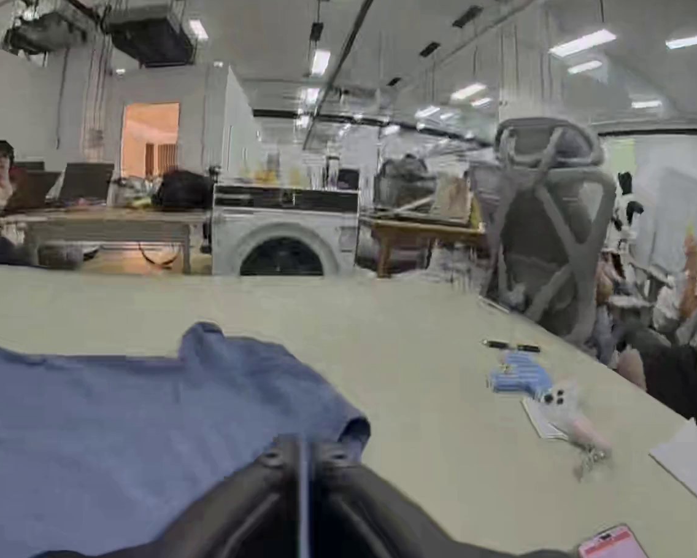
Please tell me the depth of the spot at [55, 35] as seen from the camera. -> 316.6 centimeters
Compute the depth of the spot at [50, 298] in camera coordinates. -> 62.3 centimeters
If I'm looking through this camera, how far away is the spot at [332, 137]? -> 818.5 centimeters
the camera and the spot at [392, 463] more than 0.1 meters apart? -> yes
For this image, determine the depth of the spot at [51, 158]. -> 416.7 centimeters
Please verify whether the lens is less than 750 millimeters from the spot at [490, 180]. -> no
